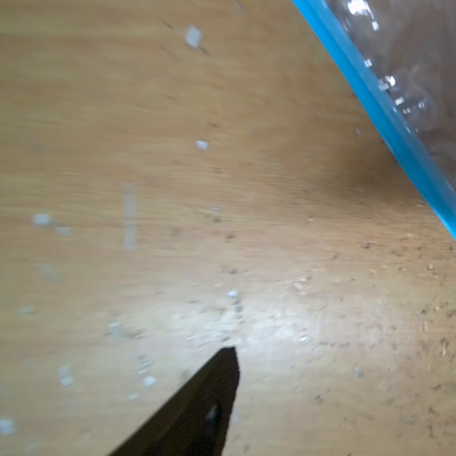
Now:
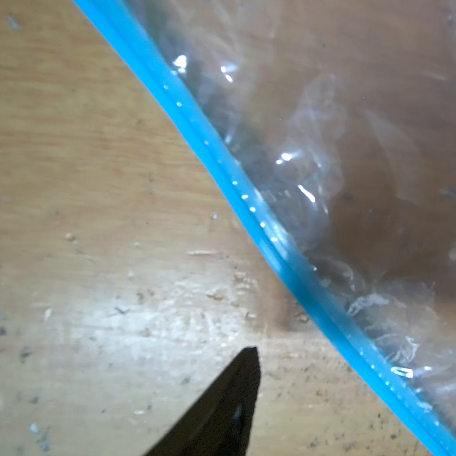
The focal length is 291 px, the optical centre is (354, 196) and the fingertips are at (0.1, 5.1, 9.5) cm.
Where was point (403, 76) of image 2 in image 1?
out of view
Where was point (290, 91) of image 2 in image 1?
[413, 37]
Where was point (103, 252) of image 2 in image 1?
[284, 160]
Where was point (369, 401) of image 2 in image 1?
out of view
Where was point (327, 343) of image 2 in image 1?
[436, 224]
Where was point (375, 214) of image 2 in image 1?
out of view
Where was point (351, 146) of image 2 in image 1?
[452, 74]
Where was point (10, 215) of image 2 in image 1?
[227, 135]
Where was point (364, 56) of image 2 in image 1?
out of view
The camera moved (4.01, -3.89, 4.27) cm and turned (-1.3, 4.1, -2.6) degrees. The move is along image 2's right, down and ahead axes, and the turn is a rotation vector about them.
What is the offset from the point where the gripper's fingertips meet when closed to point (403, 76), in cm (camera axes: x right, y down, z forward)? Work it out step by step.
Match in image 1: out of view, so can't triangulate
Estimated depth ~ 9.3 cm
Right of the camera ~ 1.6 cm
Down from the camera ~ -3.6 cm
From the fingertips = (right, down, depth) - fingertips = (1.6, -3.6, 9.3) - (0.1, 5.1, 9.5) = (1.5, -8.7, -0.2) cm
If I closed now, would that point be between the fingertips? no
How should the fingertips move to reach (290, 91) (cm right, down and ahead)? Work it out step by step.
Match in image 1: (413, 37)
Lens distortion: small
Corrected for the turn = (413, 37) rotated by (1.3, -4.1, 2.6) degrees = (399, 33)
Shift in x = 399 - 290 = 109 px
Pixels from centre = 399 - 354 = 45 px
Depth = (focal length * move right - pixels from centre * move ahead) / shift = (291 * 4.01 - 45 * 4.27) / 109 = (1166.91 - 192.15) / 109 = 974.76 / 109 = 8.9 cm
Right of the camera ~ -2.0 cm
Down from the camera ~ -3.0 cm
From the fingertips = (right, down, depth) - fingertips = (-2.0, -3.0, 8.9) - (0.1, 5.1, 9.5) = (-2.1, -8.1, -0.6) cm
If I closed now, would that point be between the fingertips? no
